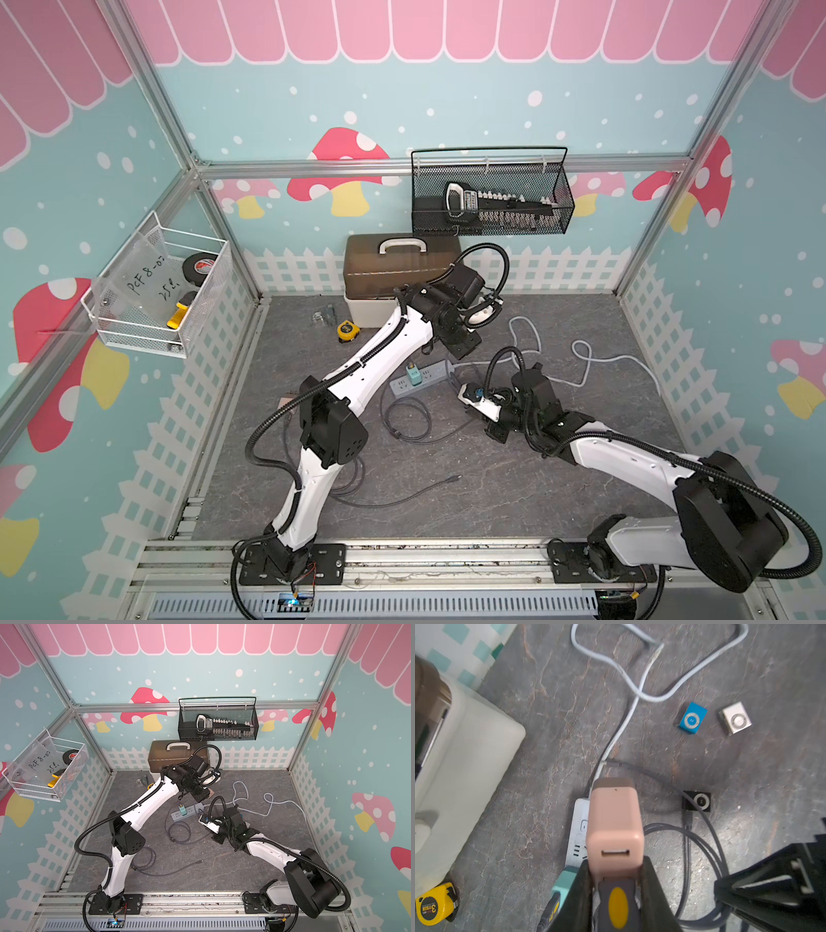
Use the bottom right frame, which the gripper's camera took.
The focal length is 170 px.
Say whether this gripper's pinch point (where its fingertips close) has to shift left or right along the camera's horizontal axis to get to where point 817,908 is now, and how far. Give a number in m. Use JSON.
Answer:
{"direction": "right", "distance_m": 0.137}

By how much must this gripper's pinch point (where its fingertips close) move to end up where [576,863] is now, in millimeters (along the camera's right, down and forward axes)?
(-64, 75, 169)

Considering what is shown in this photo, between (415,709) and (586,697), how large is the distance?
0.208 meters

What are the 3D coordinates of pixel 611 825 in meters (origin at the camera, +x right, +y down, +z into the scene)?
(-0.004, 0.019, 0.076)

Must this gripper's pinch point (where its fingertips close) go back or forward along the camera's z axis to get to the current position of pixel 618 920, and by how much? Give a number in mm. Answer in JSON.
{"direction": "back", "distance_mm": 36}

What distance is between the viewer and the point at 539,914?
29.9 cm

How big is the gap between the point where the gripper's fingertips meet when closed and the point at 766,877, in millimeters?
159

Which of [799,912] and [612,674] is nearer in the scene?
[799,912]

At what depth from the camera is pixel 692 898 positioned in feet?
0.921

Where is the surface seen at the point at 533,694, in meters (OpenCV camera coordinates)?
(-0.157, -0.140, 0.300)

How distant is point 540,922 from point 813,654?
0.506 meters

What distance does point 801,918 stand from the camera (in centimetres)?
12.5

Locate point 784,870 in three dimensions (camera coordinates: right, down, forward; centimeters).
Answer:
(14.3, 7.6, 15.9)

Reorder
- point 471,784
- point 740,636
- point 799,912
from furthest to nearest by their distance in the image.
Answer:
point 740,636
point 471,784
point 799,912

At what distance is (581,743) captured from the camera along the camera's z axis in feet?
0.963

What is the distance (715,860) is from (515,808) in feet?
1.126

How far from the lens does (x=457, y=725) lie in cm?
17.2

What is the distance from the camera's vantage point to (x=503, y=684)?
304 millimetres

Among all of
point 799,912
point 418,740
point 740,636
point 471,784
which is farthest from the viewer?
point 740,636

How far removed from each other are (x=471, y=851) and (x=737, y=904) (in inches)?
15.95

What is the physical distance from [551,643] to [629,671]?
5.95 inches

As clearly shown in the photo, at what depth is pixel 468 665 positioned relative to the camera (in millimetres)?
312

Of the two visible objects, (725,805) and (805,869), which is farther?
(725,805)

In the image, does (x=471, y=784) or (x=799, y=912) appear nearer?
(x=799, y=912)

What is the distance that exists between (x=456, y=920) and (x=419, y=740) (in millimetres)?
338

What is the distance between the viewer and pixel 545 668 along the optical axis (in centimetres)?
29.9

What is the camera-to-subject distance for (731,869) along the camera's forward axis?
10.88 inches
